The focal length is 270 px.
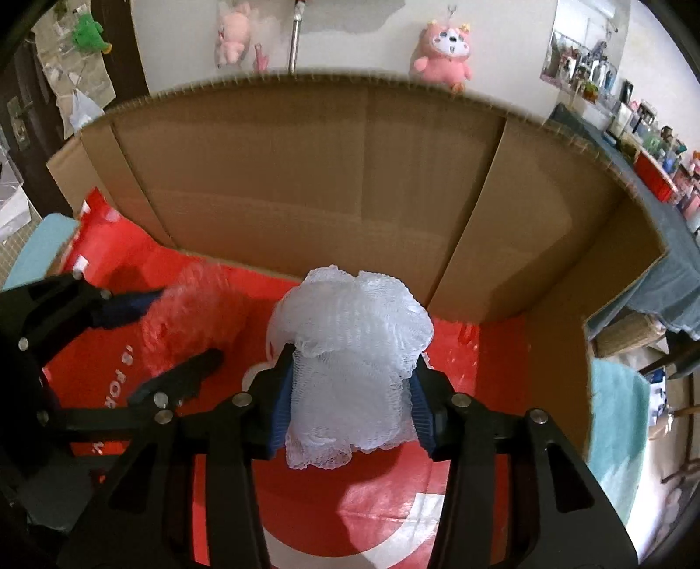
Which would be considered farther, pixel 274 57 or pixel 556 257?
pixel 274 57

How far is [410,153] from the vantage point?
0.092 m

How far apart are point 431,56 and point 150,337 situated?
35.91 inches

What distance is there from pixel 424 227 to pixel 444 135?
4.7cm

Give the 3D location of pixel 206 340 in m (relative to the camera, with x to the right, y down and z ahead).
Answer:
(-0.075, 0.032, 0.127)

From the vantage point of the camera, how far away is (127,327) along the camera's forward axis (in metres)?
0.163

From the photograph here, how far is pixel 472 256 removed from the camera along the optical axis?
0.408 ft

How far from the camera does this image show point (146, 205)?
0.532 ft

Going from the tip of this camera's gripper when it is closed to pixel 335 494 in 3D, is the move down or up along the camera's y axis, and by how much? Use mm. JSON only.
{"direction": "down", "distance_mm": 83}

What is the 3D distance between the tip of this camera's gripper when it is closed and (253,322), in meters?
0.077

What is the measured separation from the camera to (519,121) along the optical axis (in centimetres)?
6.6

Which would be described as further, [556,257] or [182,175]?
[182,175]

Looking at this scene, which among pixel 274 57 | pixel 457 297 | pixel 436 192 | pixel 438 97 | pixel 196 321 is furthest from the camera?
pixel 274 57

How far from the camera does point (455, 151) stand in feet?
0.279

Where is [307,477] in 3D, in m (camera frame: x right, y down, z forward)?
(-0.022, 0.111, 0.121)

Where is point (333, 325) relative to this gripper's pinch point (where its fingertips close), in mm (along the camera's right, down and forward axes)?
(-7, -18, -23)

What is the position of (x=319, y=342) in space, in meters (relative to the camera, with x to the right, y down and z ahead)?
(-0.011, 0.025, 0.104)

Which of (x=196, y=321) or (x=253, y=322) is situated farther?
(x=253, y=322)

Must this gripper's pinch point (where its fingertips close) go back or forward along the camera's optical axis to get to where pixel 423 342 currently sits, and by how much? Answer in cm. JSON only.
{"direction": "back", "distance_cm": 2.5}

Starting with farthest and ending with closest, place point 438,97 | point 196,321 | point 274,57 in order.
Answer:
point 274,57, point 196,321, point 438,97

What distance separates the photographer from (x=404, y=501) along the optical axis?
11.3 cm

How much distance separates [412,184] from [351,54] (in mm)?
938

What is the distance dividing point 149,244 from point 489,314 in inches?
11.07

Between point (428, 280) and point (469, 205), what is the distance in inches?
2.27

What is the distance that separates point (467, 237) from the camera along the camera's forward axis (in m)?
0.115

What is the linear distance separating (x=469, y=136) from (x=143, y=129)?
0.164m

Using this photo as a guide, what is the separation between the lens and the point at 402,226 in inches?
4.85
